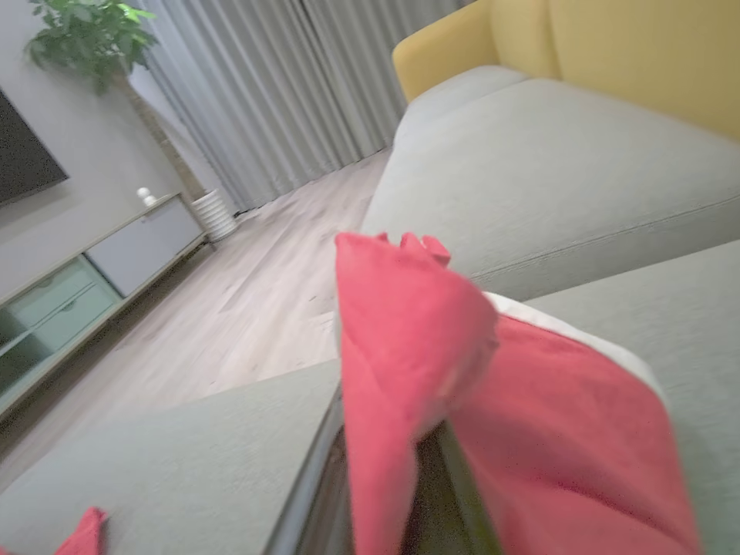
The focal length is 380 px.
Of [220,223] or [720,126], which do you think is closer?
[720,126]

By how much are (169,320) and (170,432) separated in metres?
1.848

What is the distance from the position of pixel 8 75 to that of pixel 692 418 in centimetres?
343.1

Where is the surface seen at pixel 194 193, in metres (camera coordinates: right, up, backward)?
(-1.404, 0.672, -3.148)

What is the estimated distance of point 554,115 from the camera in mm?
721

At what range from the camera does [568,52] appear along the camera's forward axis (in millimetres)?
1078

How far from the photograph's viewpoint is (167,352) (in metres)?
1.638

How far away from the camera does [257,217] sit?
339.9 cm

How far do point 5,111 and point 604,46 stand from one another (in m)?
2.919

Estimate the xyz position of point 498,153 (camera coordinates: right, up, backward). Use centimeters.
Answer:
(21.8, 20.9, -65.6)

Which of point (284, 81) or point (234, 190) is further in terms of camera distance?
point (234, 190)

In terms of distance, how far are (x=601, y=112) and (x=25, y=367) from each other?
243.2cm

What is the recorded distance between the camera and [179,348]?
1627 mm

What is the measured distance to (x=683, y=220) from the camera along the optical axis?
1.221ft

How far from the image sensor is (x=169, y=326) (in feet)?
6.308

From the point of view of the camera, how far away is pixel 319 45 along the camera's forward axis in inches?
125.72

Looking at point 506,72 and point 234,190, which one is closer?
point 506,72
